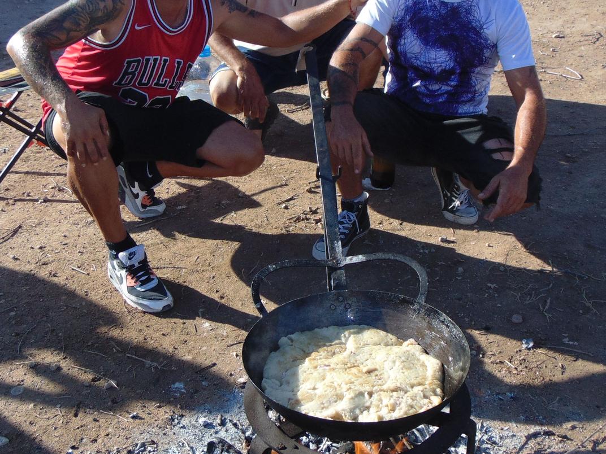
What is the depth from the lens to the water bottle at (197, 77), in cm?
494.1
